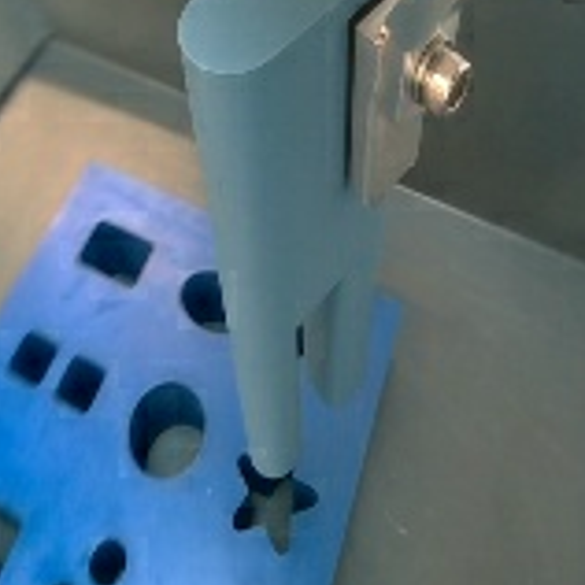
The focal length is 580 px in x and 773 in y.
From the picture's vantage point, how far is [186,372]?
345 millimetres

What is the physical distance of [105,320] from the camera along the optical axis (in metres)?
0.357

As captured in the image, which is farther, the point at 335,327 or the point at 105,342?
the point at 105,342

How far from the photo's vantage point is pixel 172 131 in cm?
48.3

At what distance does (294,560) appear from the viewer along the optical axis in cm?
30.5

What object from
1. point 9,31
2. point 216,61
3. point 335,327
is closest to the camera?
point 216,61

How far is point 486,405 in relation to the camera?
39.3 cm

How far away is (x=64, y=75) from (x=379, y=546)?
39.1 cm

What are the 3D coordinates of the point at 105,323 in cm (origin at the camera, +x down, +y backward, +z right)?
(1.4, -35.6, -11.3)

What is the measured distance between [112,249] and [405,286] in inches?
8.26

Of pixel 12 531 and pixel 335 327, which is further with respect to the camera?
pixel 12 531

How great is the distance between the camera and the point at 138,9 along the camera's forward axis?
1.551 feet

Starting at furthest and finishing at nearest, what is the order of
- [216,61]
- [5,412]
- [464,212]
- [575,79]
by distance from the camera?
1. [464,212]
2. [575,79]
3. [5,412]
4. [216,61]

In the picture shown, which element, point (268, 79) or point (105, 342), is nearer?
point (268, 79)

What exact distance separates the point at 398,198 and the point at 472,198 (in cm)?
5.8

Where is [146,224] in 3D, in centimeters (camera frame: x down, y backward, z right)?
(-3.5, -38.5, -9.7)

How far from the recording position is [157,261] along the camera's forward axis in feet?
1.228

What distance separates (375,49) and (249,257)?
48 mm

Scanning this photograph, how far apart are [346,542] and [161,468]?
119 mm

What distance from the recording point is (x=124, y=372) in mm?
344

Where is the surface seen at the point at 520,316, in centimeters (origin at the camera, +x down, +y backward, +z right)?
(1.3, -42.1, 16.8)

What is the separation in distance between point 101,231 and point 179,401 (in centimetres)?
10.5

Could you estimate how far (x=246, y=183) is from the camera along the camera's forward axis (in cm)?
12.1
